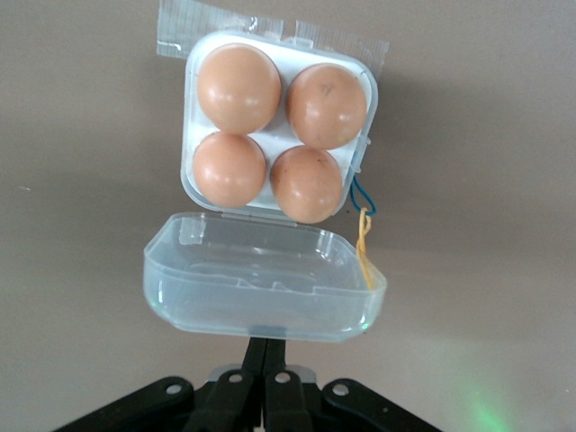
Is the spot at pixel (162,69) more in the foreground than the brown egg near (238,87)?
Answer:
no
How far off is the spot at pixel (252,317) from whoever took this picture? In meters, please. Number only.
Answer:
0.16
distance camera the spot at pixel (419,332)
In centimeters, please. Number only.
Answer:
37
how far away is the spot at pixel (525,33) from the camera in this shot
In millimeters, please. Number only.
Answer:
206
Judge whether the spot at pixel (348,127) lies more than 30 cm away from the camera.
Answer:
no
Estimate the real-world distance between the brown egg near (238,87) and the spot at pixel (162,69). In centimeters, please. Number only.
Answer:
7
